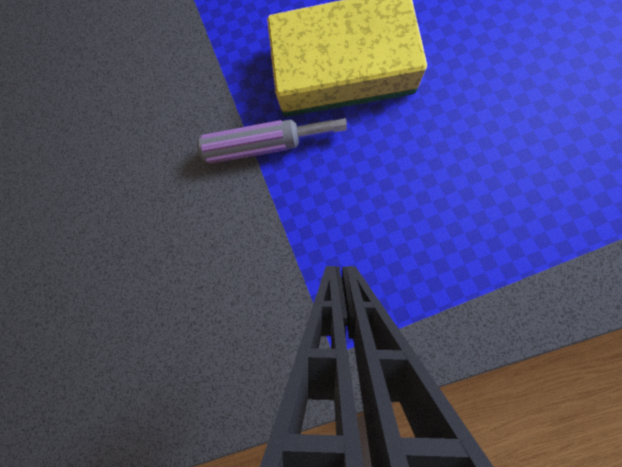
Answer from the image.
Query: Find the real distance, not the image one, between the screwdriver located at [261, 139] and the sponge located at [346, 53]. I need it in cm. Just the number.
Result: 8.4
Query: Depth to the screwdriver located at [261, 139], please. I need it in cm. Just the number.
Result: 20.5
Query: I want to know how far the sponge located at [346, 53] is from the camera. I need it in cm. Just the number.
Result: 20.1
